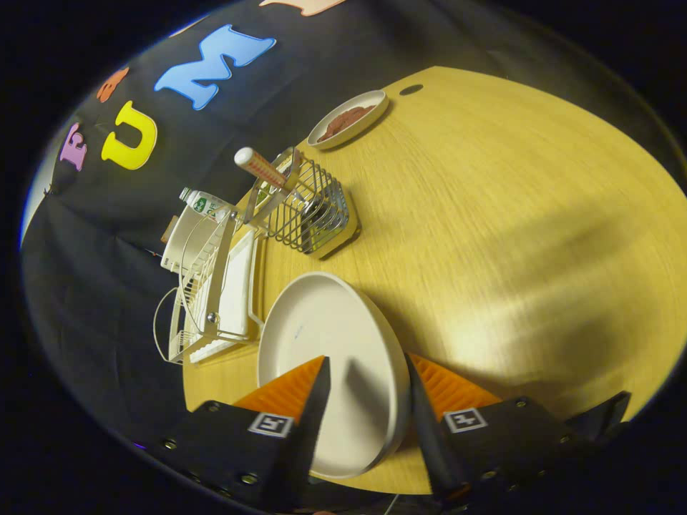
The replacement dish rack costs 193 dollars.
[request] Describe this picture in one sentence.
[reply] A gripper with orange pads reaches over a pale oval dish on a wooden table, with a wire basket of utensils, a white rack and another small dish nearby, in front of a black cloth with colourful letters.
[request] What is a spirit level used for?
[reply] It is used to check whether a surface is perfectly horizontal or vertical.
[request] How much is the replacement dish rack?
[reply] The replacement dish rack costs 193 dollars.
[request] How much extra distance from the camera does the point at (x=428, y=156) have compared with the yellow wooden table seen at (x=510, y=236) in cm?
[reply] 8.6 cm
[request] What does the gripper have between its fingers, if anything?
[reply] The rim of a pale oval dish is between its fingers.
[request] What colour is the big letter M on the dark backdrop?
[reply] Light blue.
